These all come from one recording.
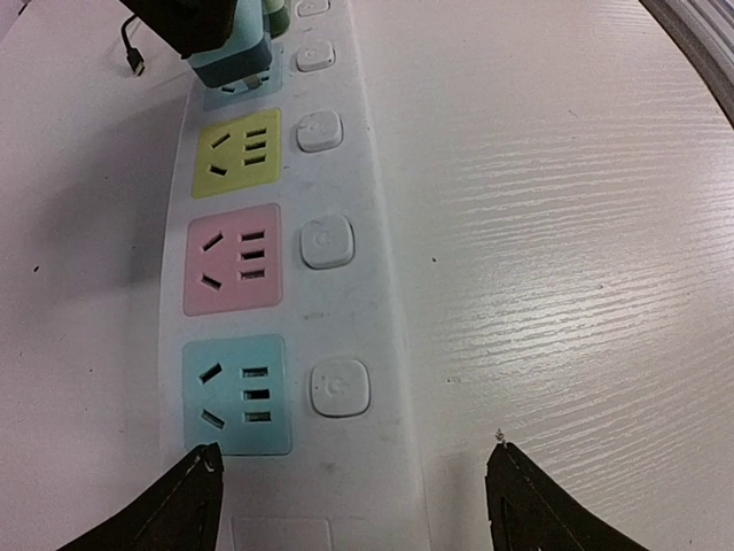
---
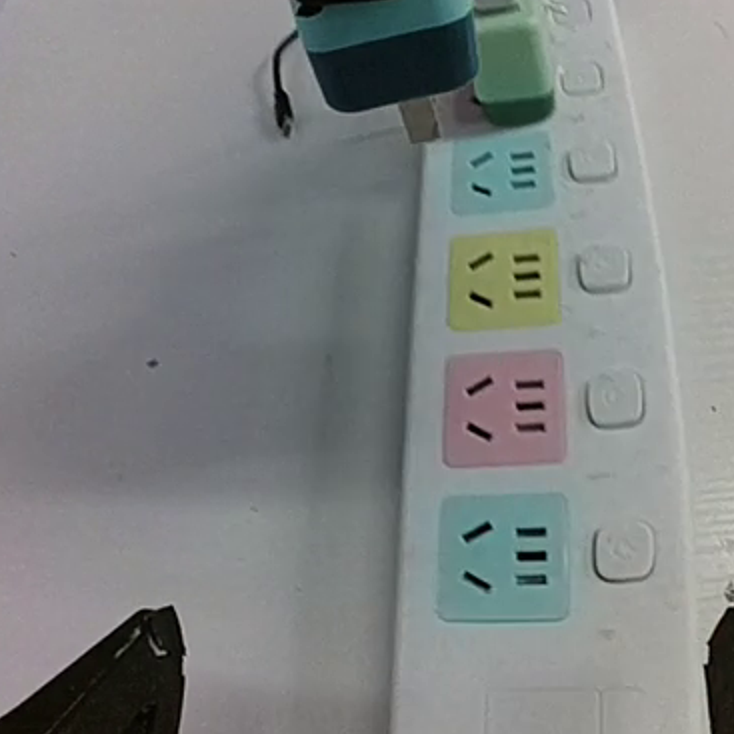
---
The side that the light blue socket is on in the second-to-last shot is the left.
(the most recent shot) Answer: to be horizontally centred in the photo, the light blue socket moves left.
